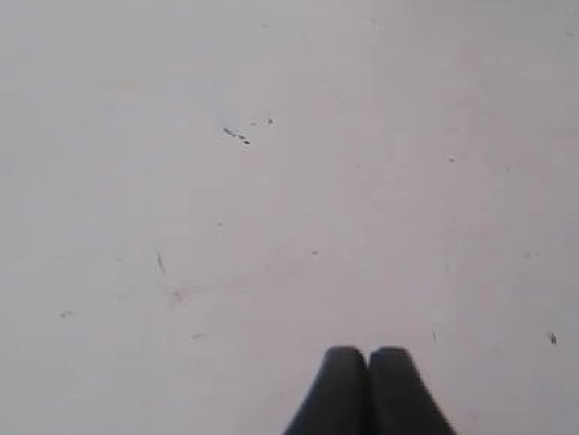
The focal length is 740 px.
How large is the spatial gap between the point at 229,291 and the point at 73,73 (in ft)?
0.457

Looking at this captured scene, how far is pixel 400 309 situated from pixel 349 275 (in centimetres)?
2.3

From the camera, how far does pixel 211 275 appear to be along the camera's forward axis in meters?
0.264

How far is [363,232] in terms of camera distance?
10.91 inches

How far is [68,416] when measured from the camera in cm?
22.9

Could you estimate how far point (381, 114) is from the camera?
32.3cm

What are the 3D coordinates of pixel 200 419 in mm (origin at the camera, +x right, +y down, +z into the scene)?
(-26, 60, 227)

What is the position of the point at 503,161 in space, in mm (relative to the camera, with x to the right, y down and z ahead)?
(89, -23, 304)

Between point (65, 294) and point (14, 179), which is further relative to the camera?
point (14, 179)

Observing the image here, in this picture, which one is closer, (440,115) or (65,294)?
(65,294)

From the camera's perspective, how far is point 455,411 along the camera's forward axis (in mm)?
229

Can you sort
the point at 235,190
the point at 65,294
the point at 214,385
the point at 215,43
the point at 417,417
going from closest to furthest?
the point at 417,417
the point at 214,385
the point at 65,294
the point at 235,190
the point at 215,43

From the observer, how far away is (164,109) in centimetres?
32.2

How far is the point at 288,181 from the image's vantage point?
295 mm

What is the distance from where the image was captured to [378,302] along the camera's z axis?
25.6 centimetres

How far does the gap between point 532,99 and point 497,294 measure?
0.116 meters

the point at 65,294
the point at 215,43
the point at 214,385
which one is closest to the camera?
the point at 214,385

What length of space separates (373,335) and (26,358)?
109mm

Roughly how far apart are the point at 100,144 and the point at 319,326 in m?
0.122

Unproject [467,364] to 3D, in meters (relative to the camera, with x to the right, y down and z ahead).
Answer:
(0.058, 0.048, 0.240)

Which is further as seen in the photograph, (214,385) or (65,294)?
(65,294)

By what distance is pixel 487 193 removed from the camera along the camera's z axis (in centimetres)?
29.2
